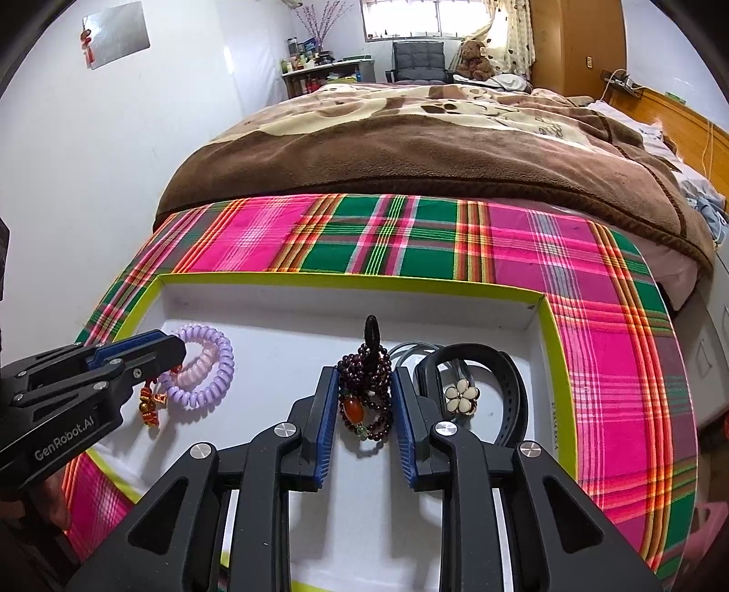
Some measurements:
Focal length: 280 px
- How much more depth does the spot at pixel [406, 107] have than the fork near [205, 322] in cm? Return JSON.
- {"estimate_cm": null}
